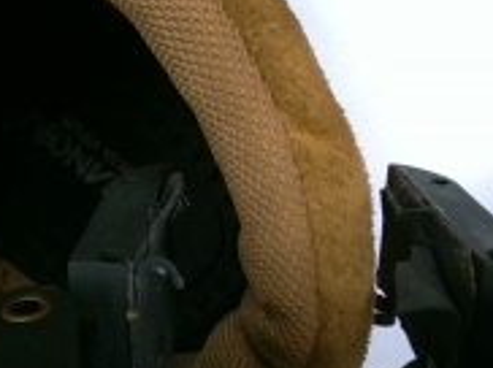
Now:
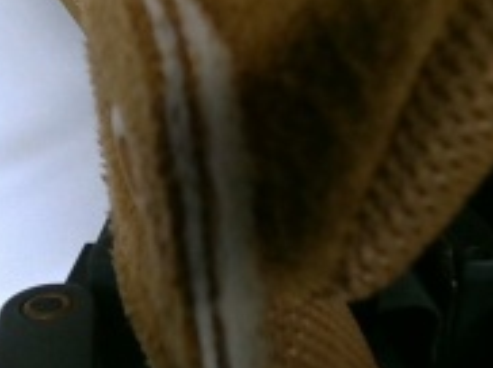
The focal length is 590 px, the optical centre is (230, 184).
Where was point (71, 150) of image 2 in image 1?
out of view
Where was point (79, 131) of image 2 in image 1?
out of view
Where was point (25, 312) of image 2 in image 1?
on the gripper
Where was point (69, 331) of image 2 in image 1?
on the gripper
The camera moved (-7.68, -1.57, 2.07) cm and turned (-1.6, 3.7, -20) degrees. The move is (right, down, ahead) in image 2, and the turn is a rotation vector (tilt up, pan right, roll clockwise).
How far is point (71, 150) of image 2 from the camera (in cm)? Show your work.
In image 1: out of view, so can't triangulate
Estimated depth ~ 18.1 cm
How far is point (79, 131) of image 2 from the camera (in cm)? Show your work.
In image 1: out of view, so can't triangulate
Estimated depth ~ 18.1 cm
